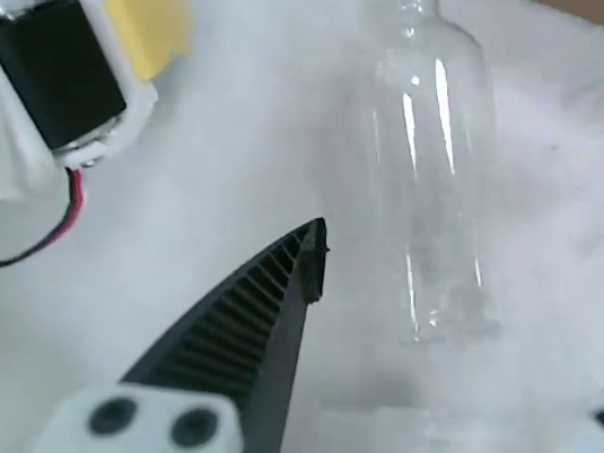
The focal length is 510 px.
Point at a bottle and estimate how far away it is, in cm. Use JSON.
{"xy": [428, 122], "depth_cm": 20.0}
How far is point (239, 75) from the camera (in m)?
0.233
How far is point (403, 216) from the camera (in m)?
0.193
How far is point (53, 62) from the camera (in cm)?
15.3
